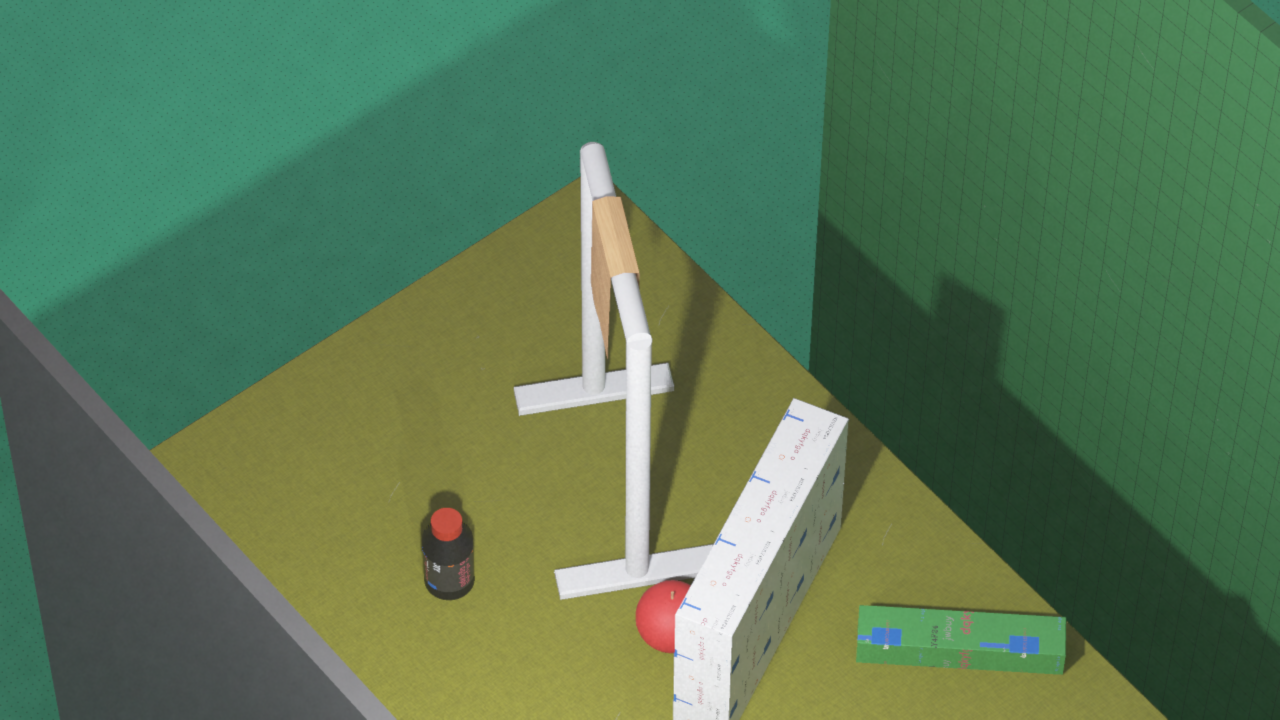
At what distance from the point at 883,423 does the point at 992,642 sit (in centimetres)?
99.7

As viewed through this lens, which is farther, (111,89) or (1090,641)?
(111,89)

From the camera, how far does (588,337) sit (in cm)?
456.3

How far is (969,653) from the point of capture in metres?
4.440

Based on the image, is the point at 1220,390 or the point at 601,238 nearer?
the point at 601,238

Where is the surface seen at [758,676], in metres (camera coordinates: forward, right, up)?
(4.440, 0.115, -0.307)

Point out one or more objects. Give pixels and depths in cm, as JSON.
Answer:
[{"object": "bottle", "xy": [448, 556], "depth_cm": 444.8}]

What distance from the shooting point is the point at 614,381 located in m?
4.651

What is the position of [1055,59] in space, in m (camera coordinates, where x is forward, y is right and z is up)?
(4.628, 0.420, 0.304)

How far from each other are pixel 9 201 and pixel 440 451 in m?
1.260

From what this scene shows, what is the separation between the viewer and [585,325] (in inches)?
179.15

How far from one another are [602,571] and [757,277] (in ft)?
3.838

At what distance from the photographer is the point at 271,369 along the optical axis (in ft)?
18.181

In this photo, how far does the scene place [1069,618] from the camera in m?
5.288

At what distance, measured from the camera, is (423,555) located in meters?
4.473

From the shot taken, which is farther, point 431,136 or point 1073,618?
point 431,136

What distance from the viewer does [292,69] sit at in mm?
5819

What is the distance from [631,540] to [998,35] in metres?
0.676
